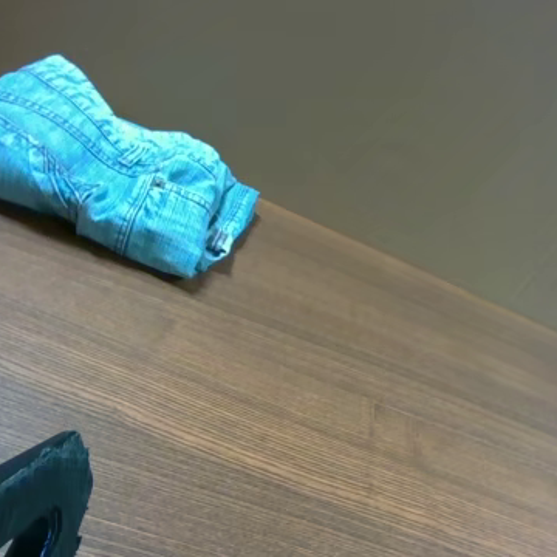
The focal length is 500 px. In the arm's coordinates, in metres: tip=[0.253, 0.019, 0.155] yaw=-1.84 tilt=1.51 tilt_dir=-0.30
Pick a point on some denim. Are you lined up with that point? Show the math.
Denim: pixel (28, 140)
Spot straight below the gripper: below the picture
Gap right in the picture: about -0.204 m
Gap up in the picture: about 0.319 m
Picture right, in the arm's axes = (cos(yaw), sin(yaw)) = (cos(-1.84), sin(-1.84)) = (-0.266, -0.964)
Picture up, in the arm's axes = (-sin(yaw), cos(yaw)) = (0.964, -0.266)
Move = gap right * picture right + gap up * picture up = -0.204 * (-0.266, -0.964) + 0.319 * (0.964, -0.266) = (0.362, 0.112) m
New position = tip + move = (0.253, 0.019) + (0.362, 0.112) = (0.615, 0.131) m
Length of the move = sqrt(0.362^2 + 0.112^2) = 0.379 m
Lined up (within 0.02 m)? 0.379 >= 0.02, so no
